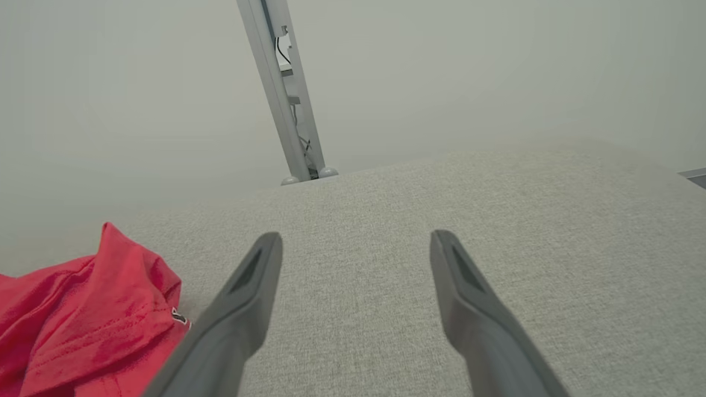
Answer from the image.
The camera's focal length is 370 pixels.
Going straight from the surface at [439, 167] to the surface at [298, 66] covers 14.4in.
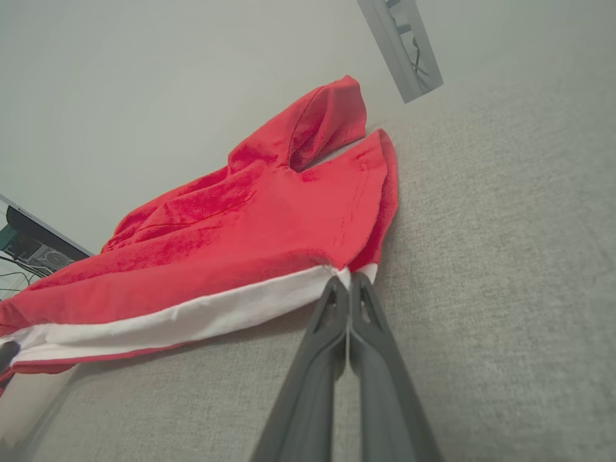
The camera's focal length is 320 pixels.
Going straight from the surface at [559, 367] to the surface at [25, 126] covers 38.4in.
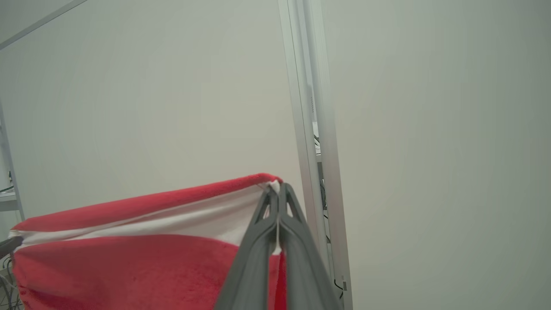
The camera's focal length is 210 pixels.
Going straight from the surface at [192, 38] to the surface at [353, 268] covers 23.6in.
